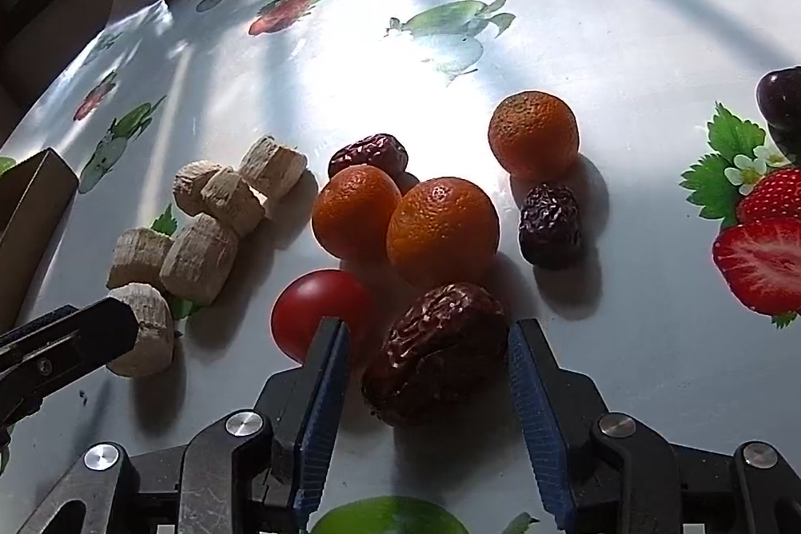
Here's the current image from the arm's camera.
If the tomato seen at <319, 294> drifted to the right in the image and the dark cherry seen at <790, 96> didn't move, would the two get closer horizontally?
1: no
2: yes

2

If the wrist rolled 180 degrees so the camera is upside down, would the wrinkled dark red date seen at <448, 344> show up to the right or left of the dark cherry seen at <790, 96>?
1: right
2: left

1

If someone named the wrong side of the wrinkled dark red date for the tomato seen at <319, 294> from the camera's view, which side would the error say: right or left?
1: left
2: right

2

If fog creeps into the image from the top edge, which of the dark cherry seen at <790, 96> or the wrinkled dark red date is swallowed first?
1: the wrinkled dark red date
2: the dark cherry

2

